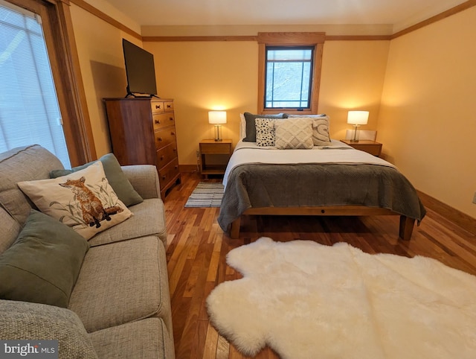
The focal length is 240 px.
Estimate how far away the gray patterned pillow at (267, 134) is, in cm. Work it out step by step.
Edge pixels: (265, 118), (265, 146)
Physical span ~ 38.0 cm
Span in pixels = 146 - 118 = 28 px
Depth = focal length * physical span / span in pixels = 240 * 38.0 / 28 = 325.7 cm
